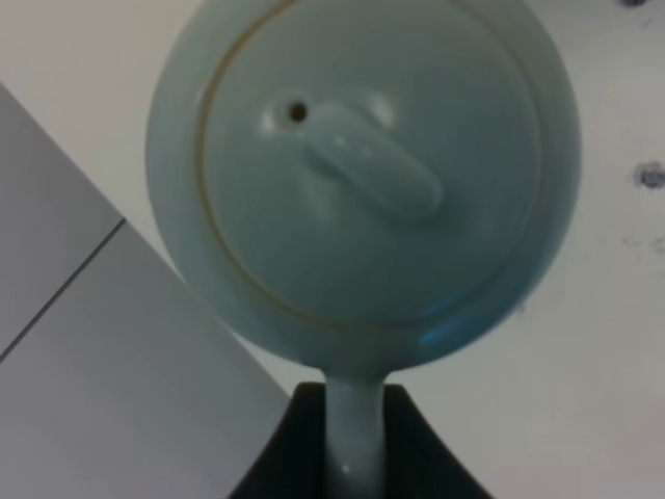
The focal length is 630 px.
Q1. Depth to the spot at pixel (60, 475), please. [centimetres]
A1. 47.5 cm.

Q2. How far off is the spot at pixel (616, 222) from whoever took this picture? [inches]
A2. 9.3 in.

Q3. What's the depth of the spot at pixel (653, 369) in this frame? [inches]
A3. 11.1 in.

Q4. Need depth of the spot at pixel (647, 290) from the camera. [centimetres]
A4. 25.2 cm.

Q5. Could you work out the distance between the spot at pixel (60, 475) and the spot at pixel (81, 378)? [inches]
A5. 2.9 in.

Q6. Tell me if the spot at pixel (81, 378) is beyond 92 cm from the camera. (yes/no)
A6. No.

